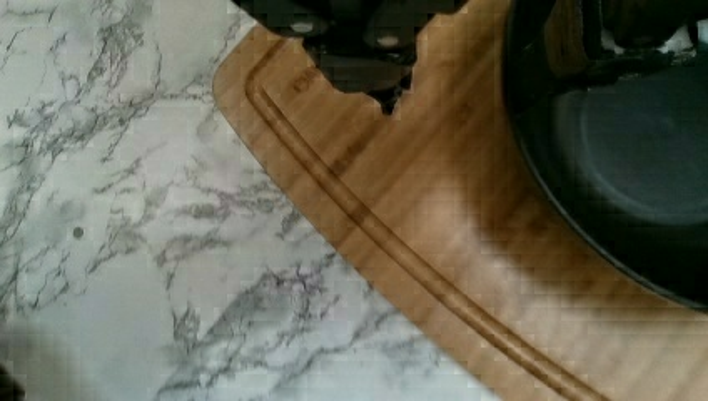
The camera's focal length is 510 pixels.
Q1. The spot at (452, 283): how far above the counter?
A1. around 16 millimetres

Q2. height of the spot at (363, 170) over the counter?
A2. around 17 millimetres

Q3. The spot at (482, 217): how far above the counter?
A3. around 16 millimetres

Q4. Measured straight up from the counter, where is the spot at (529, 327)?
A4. around 16 millimetres

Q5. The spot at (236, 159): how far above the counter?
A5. around 0 millimetres

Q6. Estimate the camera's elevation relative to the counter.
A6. around 257 millimetres

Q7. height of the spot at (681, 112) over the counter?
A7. around 17 millimetres

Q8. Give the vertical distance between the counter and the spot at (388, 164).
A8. around 17 millimetres

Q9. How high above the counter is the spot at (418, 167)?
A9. around 16 millimetres

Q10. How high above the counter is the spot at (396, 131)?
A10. around 17 millimetres

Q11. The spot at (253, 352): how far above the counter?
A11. around 0 millimetres

